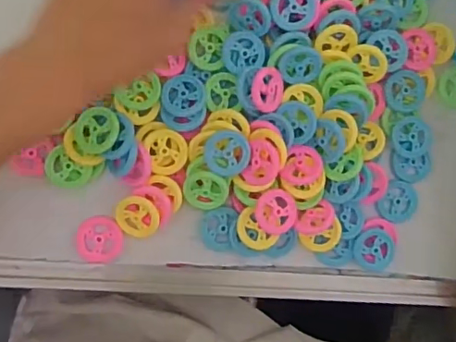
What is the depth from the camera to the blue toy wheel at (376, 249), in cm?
36.2
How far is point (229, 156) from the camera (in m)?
0.33
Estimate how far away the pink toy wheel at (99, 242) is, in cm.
34.3
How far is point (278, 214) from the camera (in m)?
0.34
